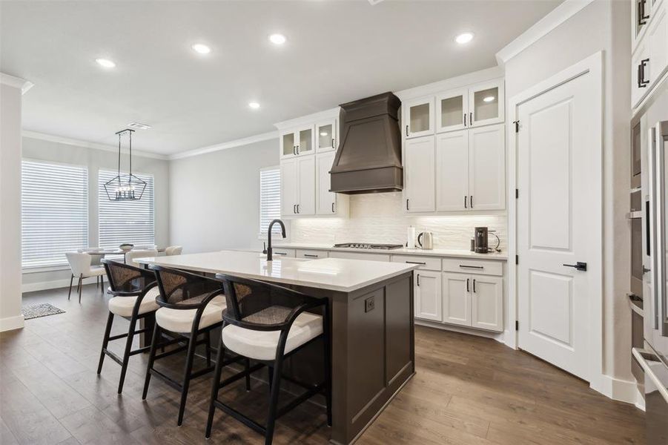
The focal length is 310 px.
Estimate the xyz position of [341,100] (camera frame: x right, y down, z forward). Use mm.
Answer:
(106, -1744, 4453)

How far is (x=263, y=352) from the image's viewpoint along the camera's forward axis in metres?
1.64

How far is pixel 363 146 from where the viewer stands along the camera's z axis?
170 inches

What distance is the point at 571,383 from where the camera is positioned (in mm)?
2447

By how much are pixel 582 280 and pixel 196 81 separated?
4478 mm

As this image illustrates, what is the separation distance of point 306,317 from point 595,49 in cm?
293

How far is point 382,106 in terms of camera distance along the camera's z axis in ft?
13.7

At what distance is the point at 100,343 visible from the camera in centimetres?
333

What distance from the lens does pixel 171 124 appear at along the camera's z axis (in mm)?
5465

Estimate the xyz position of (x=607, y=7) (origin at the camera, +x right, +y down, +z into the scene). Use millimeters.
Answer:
(2002, -1576, 2279)

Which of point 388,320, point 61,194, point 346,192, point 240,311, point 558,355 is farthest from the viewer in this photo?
point 61,194

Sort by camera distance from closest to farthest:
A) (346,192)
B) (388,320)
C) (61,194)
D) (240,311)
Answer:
(240,311) → (388,320) → (346,192) → (61,194)

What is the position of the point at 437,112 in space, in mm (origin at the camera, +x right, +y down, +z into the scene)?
(1303, -1382, 3908)

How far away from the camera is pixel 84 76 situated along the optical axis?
3.68m

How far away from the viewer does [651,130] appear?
125cm

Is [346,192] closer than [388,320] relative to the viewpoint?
No

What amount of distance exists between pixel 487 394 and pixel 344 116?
3.81m

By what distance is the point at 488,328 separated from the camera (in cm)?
334

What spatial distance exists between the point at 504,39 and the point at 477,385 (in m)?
3.13

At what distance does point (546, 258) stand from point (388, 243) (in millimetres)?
2146

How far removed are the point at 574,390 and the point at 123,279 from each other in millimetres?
3623

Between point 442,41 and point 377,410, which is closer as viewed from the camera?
point 377,410

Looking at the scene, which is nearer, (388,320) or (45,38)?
(388,320)
